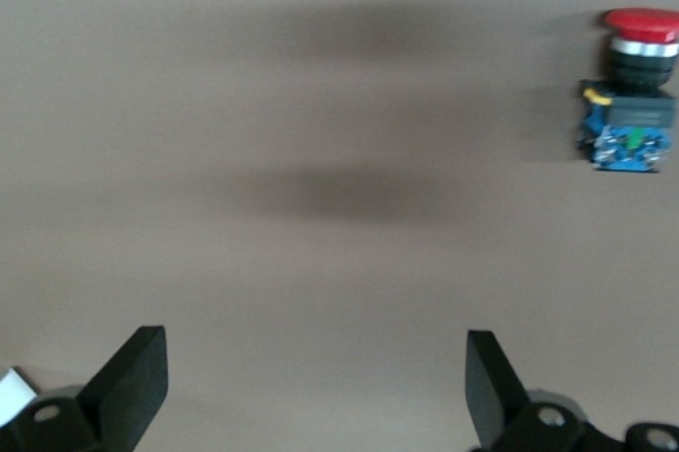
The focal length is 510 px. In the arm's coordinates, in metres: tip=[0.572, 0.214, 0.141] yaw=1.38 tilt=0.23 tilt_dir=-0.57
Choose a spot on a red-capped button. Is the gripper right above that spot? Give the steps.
Red-capped button: at (636, 89)
Where the gripper would land: (355, 175)
Error right in the picture ~ 0.140 m
Error up in the picture ~ 0.059 m
Picture right, in the arm's axes = (cos(yaw), sin(yaw)) = (cos(1.38), sin(1.38)) = (0.190, 0.982)
Picture up, in the arm's axes = (-sin(yaw), cos(yaw)) = (-0.982, 0.190)
Move = error right * picture right + error up * picture up = 0.140 * (0.190, 0.982) + 0.059 * (-0.982, 0.190) = (-0.031, 0.149) m
Target = tip + move = (0.572, 0.214) + (-0.031, 0.149) = (0.541, 0.363) m
Distance to move = sqrt((-0.031)**2 + 0.149**2) = 0.152 m
Lined up (within 0.02 m)? 0.152 >= 0.02, so no
